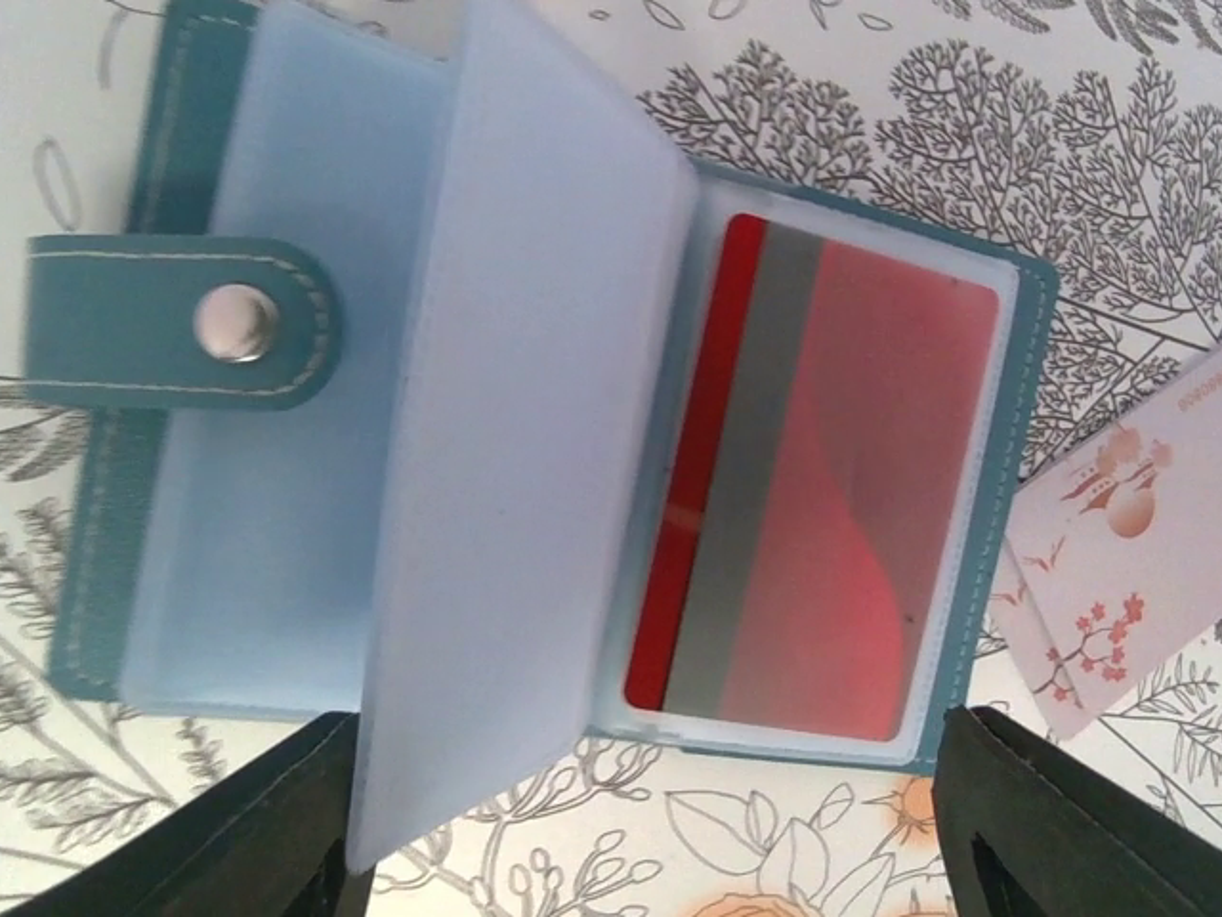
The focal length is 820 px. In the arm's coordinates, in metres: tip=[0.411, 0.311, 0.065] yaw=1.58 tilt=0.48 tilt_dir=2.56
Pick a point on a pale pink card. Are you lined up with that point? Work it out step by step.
Pale pink card: pixel (1179, 511)
Where the gripper would land: (596, 652)
Gap right in the picture ≈ 0.131 m
Gap up in the picture ≈ 0.018 m
Picture right, in the arm's axes = (cos(yaw), sin(yaw)) = (cos(1.58), sin(1.58)) = (-0.009, 1.000)
Picture up, in the arm's axes = (-sin(yaw), cos(yaw)) = (-1.000, -0.009)
Move = gap right × picture right + gap up × picture up = 0.131 × (-0.009, 1.000) + 0.018 × (-1.000, -0.009) = (-0.019, 0.131) m
Target = tip + move = (0.411, 0.311) + (-0.019, 0.131) = (0.392, 0.442) m
Distance to move = √((-0.019)² + 0.131²) = 0.132 m
Lined up (within 0.02 m)? 0.132 ≥ 0.02, so no
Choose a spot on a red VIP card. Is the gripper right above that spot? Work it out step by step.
Red VIP card: pixel (797, 577)
Where the gripper would land: (596, 652)
Gap right in the picture ≈ 0.037 m
Gap up in the picture ≈ 0.011 m
Picture right, in the arm's axes = (cos(yaw), sin(yaw)) = (cos(1.58), sin(1.58)) = (-0.009, 1.000)
Picture up, in the arm's axes = (-sin(yaw), cos(yaw)) = (-1.000, -0.009)
Move = gap right × picture right + gap up × picture up = 0.037 × (-0.009, 1.000) + 0.011 × (-1.000, -0.009) = (-0.011, 0.037) m
Target = tip + move = (0.411, 0.311) + (-0.011, 0.037) = (0.400, 0.348) m
Distance to move = √((-0.011)² + 0.037²) = 0.039 m
Lined up (within 0.02 m)? 0.039 ≥ 0.02, so no
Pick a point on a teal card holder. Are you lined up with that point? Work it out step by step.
Teal card holder: pixel (396, 249)
Where the gripper would land: (596, 652)
Gap right in the picture ≈ -0.029 m
Gap up in the picture ≈ 0.062 m
Picture right, in the arm's axes = (cos(yaw), sin(yaw)) = (cos(1.58), sin(1.58)) = (-0.009, 1.000)
Picture up, in the arm's axes = (-sin(yaw), cos(yaw)) = (-1.000, -0.009)
Move = gap right × picture right + gap up × picture up = -0.029 × (-0.009, 1.000) + 0.062 × (-1.000, -0.009) = (-0.062, -0.030) m
Target = tip + move = (0.411, 0.311) + (-0.062, -0.030) = (0.349, 0.281) m
Distance to move = √((-0.062)² + (-0.030)²) = 0.069 m
Lined up (within 0.02 m)? 0.069 ≥ 0.02, so no
